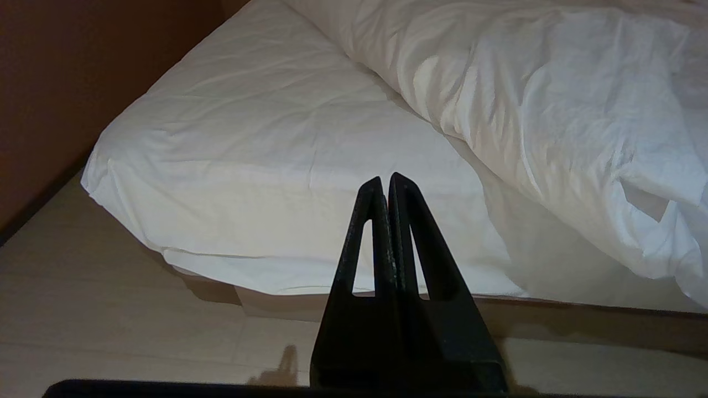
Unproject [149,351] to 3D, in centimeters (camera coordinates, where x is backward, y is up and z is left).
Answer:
(-88.7, -36.9, 51.6)

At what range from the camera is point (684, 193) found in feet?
1.099

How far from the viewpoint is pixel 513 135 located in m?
0.438

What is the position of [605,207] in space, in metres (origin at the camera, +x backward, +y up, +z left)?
(-0.373, -0.005, -0.259)

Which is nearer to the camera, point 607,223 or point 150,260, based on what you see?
point 607,223

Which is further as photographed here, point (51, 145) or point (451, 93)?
point (51, 145)

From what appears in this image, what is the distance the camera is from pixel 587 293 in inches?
23.60

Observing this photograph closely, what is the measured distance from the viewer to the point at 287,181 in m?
0.556

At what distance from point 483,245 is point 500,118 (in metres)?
0.215

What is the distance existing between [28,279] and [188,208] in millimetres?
820

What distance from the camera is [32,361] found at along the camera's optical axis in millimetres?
883

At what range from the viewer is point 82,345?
2.965 feet

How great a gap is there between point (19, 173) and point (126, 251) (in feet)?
1.688

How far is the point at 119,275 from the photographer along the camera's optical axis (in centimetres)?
103.6

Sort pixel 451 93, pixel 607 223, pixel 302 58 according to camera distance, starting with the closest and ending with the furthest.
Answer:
pixel 607 223 < pixel 451 93 < pixel 302 58

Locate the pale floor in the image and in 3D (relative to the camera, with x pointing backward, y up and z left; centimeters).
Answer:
(110, 332), at (-92.4, -33.7, 64.0)

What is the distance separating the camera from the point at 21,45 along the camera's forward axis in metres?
1.153

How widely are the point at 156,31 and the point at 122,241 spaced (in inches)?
45.18
